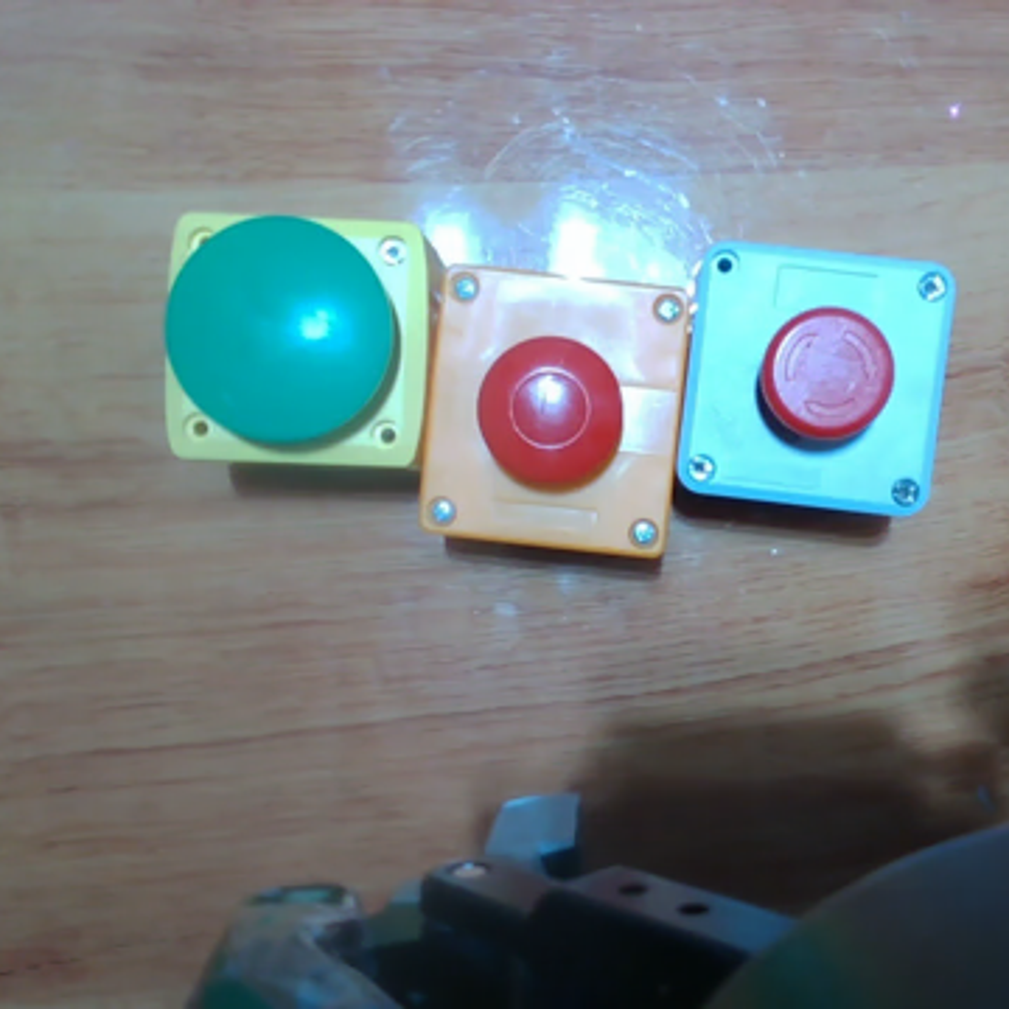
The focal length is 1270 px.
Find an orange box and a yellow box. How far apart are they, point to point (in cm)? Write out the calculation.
Orange box: at (559, 365), depth ≈ 34.2 cm
Yellow box: at (379, 444), depth ≈ 36.3 cm
Difference in the image plane ≈ 5.6 cm
Depth difference = 36.3 - 34.2 = 2.1 cm
Distance = sqrt(difference in the image plane^2 + depth difference^2) = sqrt(5.6^2 + 2.1^2) = 6.0 cm
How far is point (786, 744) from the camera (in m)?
0.43
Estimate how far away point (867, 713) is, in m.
0.43
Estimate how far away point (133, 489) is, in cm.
43.0
